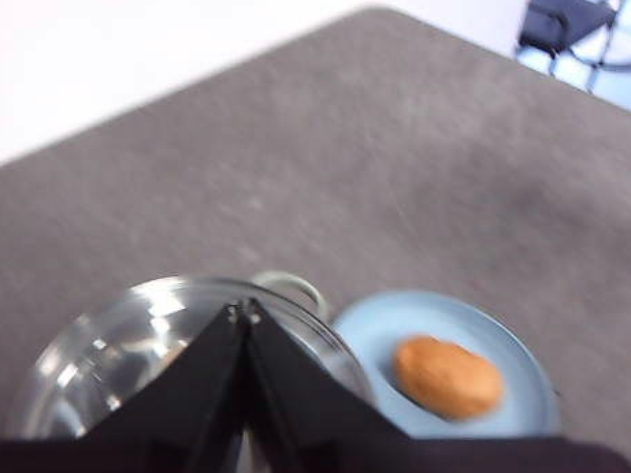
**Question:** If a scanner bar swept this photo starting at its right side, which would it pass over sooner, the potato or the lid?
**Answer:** The potato

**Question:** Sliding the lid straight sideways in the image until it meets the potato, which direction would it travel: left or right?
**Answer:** Right

